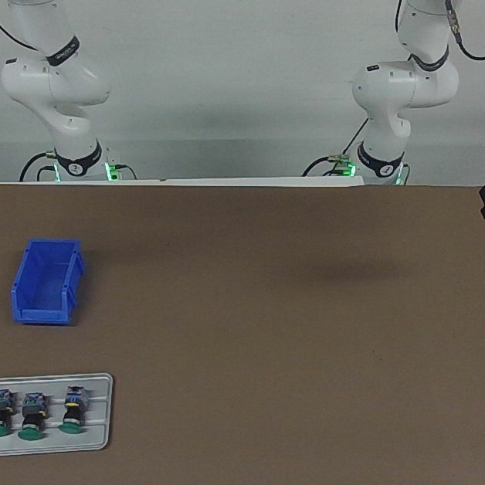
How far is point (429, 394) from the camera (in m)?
0.916
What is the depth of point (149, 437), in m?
0.861
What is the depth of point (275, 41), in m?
1.574
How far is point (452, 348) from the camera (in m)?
0.974
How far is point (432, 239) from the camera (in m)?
1.143
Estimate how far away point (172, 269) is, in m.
1.080
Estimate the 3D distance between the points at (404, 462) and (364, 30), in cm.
134.7
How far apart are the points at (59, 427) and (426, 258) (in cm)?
86.8
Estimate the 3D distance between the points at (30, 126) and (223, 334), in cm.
128.8
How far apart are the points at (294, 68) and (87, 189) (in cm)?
89.5
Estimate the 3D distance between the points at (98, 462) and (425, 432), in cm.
59.5
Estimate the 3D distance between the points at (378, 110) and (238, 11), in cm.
63.3
